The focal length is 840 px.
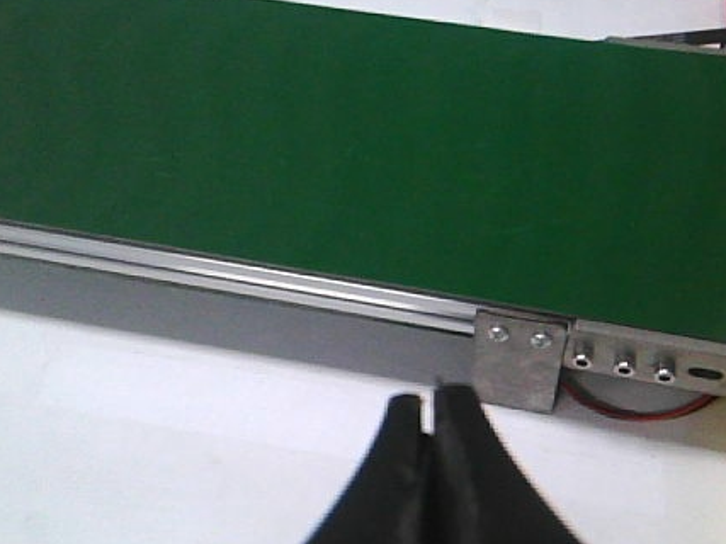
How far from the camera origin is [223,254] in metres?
0.317

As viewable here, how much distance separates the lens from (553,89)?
1.163 ft

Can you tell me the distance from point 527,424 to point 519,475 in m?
0.266

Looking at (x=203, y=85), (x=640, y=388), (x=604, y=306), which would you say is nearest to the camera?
(x=604, y=306)

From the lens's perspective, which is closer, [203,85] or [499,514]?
[499,514]

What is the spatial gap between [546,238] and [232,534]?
0.164 meters

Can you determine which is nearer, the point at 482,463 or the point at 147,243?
the point at 482,463

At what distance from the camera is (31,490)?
13.68 inches

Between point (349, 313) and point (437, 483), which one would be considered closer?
point (437, 483)

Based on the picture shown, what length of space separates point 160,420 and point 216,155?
0.112 m

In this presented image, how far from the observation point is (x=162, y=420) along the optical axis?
14.17 inches

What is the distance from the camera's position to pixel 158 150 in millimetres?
350

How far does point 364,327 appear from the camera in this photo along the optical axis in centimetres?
37.2

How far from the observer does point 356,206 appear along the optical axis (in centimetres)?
32.6

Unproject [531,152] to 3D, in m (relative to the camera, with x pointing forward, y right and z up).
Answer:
(0.336, 0.069, 0.049)

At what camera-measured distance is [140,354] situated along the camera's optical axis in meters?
0.379

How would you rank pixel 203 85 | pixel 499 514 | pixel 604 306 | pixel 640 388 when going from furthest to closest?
pixel 203 85
pixel 640 388
pixel 604 306
pixel 499 514

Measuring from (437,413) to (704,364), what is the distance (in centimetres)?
21.0

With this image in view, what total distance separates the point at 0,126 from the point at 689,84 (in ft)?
0.964

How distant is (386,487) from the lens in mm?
87

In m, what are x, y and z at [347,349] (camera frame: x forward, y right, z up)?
(0.372, -0.007, -0.034)

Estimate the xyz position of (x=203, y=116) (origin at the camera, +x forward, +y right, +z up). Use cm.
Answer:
(35.9, -6.8, 6.6)

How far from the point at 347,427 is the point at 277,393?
3.4cm
